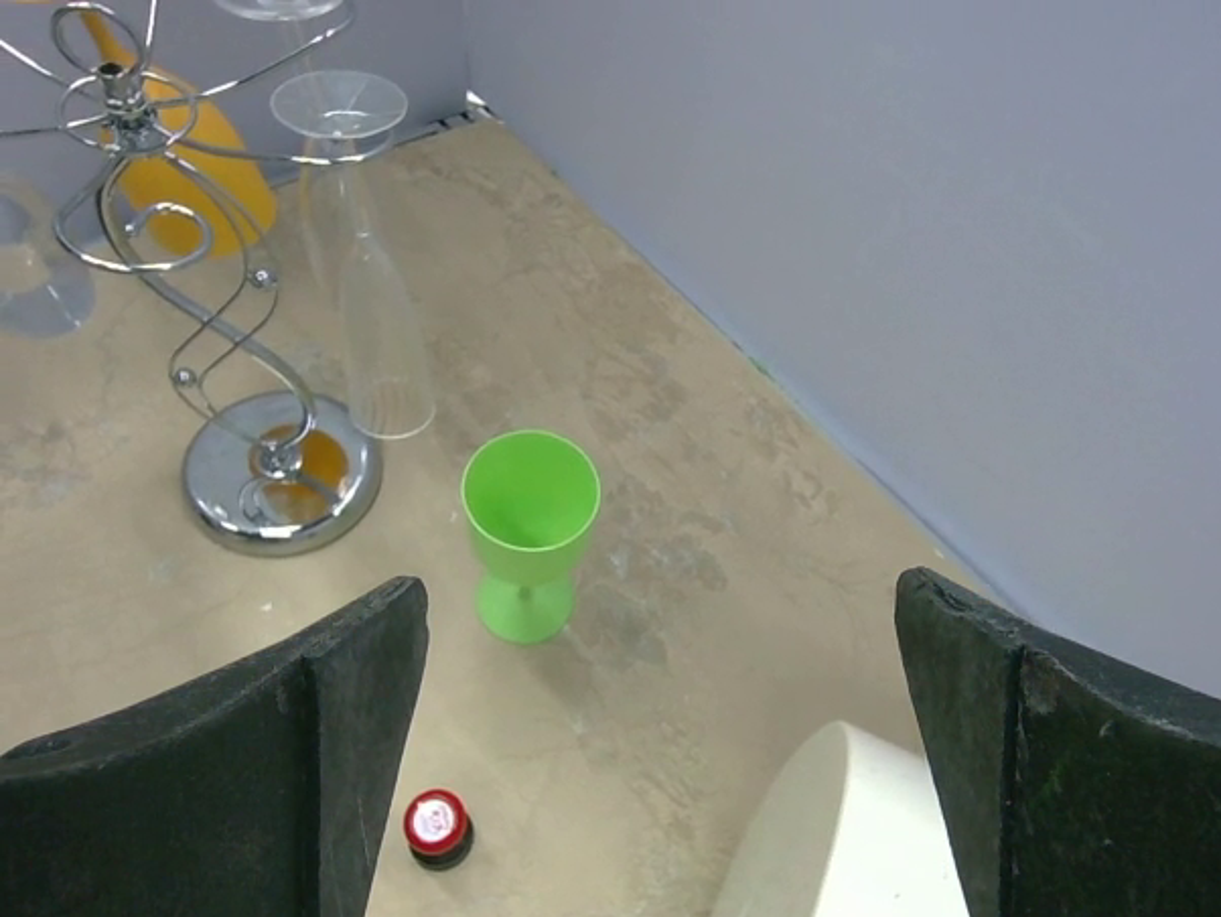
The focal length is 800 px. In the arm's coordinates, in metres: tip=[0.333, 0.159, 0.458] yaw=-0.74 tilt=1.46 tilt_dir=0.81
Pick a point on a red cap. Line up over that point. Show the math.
Red cap: at (435, 816)
Going straight down, the gripper lands at: (540, 880)
Gap right in the image ≈ -0.066 m
Gap up in the image ≈ 0.024 m
Image right, in the arm's axes = (cos(yaw), sin(yaw)) = (cos(-0.74), sin(-0.74)) = (0.738, -0.674)
Image up, in the arm's axes = (-sin(yaw), cos(yaw)) = (0.674, 0.738)
Move = gap right × image right + gap up × image up = -0.066 × (0.738, -0.674) + 0.024 × (0.674, 0.738) = (-0.033, 0.062) m
Target = tip + move = (0.333, 0.159) + (-0.033, 0.062) = (0.300, 0.221) m
Length of the move = √((-0.033)² + 0.062²) = 0.070 m
Lined up to begin with (within 0.02 m)? 0.070 ≥ 0.02, so no
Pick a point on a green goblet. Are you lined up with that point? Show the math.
Green goblet: at (530, 487)
Going straight down, the gripper lands at: (540, 880)
Gap right in the image ≈ -0.031 m
Gap up in the image ≈ 0.224 m
Image right, in the arm's axes = (cos(yaw), sin(yaw)) = (cos(-0.74), sin(-0.74)) = (0.738, -0.674)
Image up, in the arm's axes = (-sin(yaw), cos(yaw)) = (0.674, 0.738)
Move = gap right × image right + gap up × image up = -0.031 × (0.738, -0.674) + 0.224 × (0.674, 0.738) = (0.128, 0.186) m
Target = tip + move = (0.333, 0.159) + (0.128, 0.186) = (0.461, 0.345) m
Length of the move = √(0.128² + 0.186²) = 0.226 m
Lined up (within 0.02 m)? 0.226 ≥ 0.02, so no
